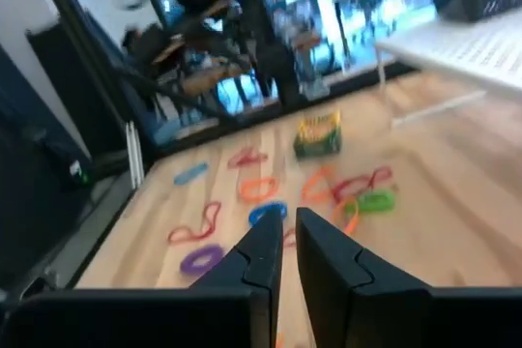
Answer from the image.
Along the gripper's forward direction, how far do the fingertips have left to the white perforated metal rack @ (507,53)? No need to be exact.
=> approx. 17 centimeters
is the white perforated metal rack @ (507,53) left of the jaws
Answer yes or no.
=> no
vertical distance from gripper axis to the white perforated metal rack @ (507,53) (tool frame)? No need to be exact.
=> 6 centimeters up
